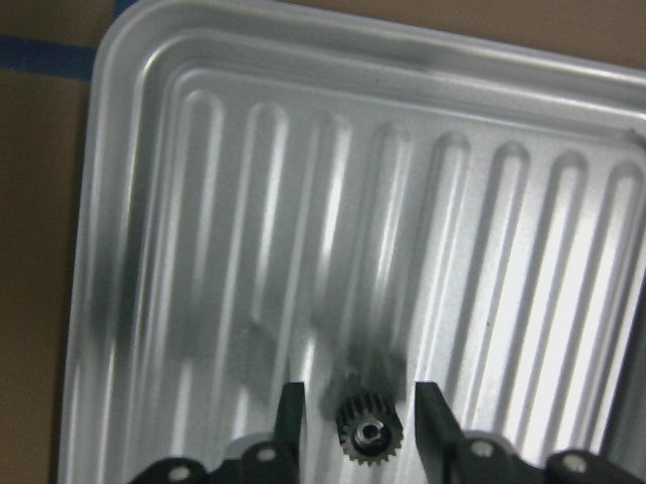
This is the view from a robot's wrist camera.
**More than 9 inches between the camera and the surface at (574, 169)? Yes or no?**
No.

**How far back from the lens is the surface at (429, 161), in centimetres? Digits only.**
15.1

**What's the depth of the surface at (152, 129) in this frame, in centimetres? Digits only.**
14.5

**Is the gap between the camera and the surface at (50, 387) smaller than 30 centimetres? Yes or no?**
Yes.

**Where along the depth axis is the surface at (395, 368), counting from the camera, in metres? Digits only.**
0.160

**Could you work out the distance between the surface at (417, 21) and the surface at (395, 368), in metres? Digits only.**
0.113

